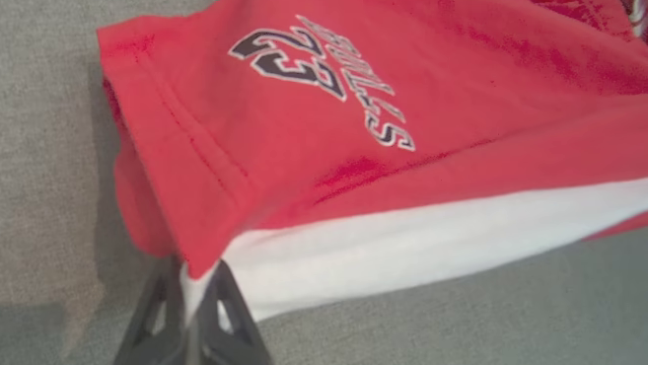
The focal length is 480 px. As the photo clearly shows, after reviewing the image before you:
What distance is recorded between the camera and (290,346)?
7.18 inches

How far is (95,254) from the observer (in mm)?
164

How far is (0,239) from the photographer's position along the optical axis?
145 millimetres

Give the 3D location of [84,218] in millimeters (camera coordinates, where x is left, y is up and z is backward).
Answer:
(88, -12, -165)

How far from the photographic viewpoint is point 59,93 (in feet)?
0.58

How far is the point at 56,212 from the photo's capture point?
160 mm

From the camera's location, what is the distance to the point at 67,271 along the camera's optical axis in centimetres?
15.6

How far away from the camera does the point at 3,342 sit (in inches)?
5.35

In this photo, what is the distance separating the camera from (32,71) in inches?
6.77

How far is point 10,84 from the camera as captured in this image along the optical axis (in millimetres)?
165

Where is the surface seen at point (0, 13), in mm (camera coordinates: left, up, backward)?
(125, 69, -173)
